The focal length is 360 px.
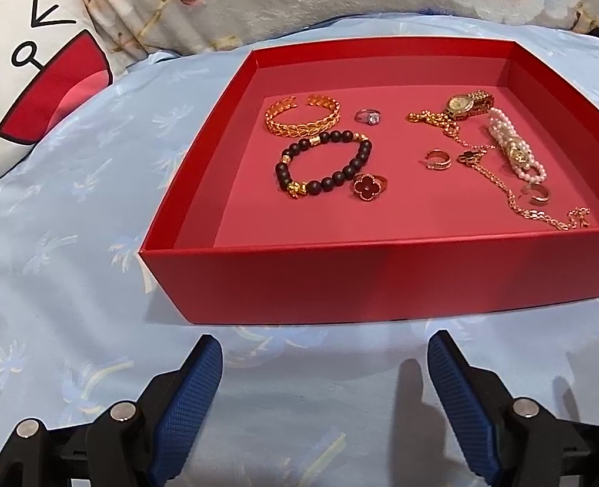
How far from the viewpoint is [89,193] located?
260 mm

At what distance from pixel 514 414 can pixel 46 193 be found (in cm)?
36.5

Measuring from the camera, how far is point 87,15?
399 mm

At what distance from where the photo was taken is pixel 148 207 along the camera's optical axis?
9.02 inches

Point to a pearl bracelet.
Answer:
[515,152]

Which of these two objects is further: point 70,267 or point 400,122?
point 400,122

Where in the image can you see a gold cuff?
[302,116]

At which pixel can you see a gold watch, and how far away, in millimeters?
(465, 102), 240 millimeters

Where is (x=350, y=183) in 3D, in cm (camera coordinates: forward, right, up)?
(21.0, 3.0, 3.6)

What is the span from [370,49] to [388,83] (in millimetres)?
35

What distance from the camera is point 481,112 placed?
24.8 centimetres

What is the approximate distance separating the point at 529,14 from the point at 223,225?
498mm

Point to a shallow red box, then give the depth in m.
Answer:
(415, 277), 0.122 m

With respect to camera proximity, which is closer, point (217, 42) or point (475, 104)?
point (475, 104)

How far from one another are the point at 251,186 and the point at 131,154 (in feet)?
0.471

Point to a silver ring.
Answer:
(368, 115)

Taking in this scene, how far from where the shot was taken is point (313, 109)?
0.283 metres

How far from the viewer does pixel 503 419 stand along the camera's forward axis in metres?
0.065

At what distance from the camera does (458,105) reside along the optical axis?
0.242 m

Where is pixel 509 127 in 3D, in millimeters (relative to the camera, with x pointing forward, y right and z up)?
(202, 139, 77)

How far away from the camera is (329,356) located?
13.8cm

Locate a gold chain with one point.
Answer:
[513,201]
